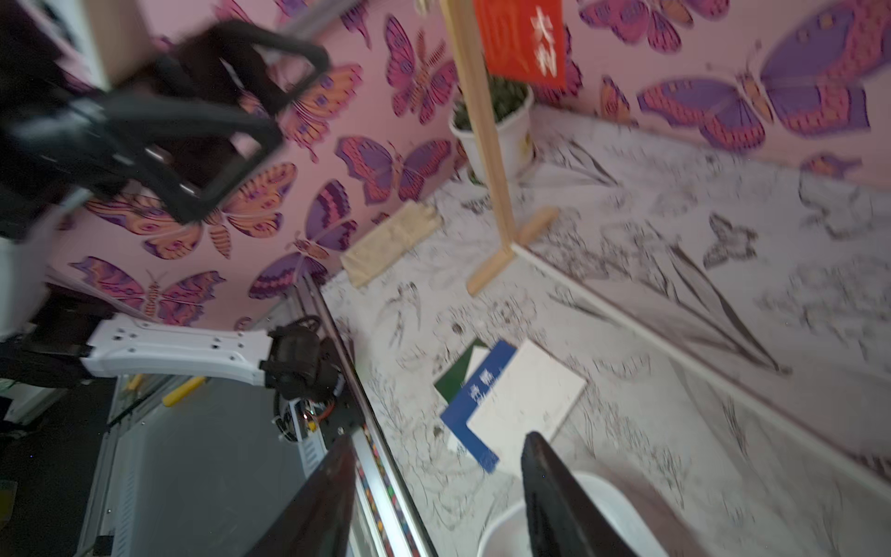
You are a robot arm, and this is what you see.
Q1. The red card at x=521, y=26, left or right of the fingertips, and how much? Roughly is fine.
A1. Right 3 inches

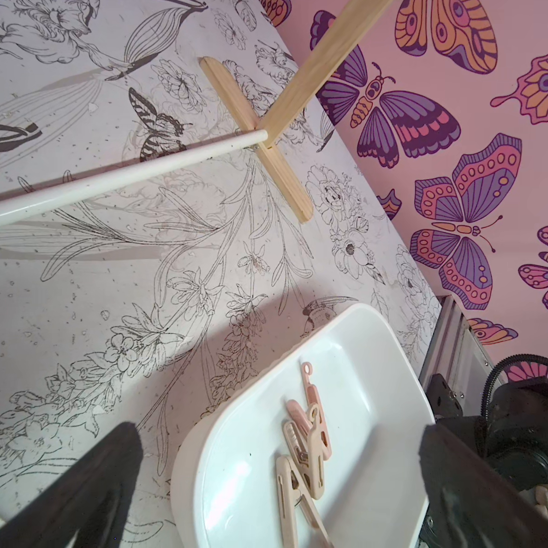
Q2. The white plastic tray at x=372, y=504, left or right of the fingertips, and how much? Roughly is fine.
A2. Right 3 inches

